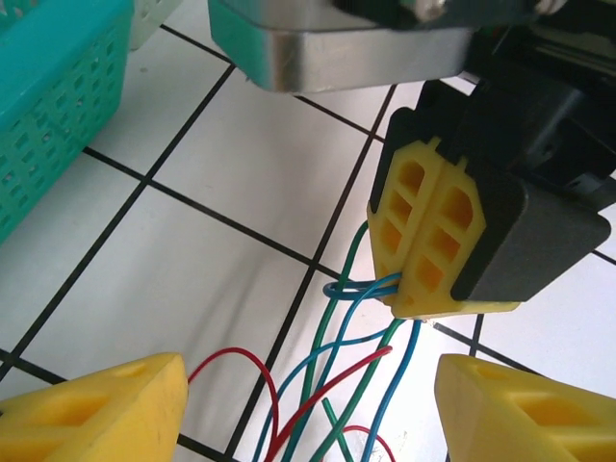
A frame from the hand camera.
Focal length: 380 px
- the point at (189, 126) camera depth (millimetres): 219
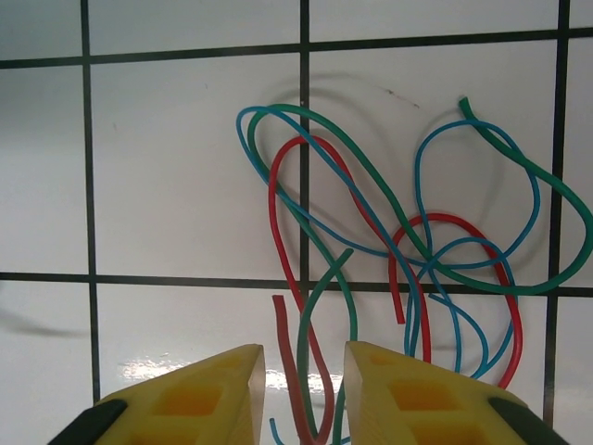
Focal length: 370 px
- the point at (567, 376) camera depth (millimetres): 146
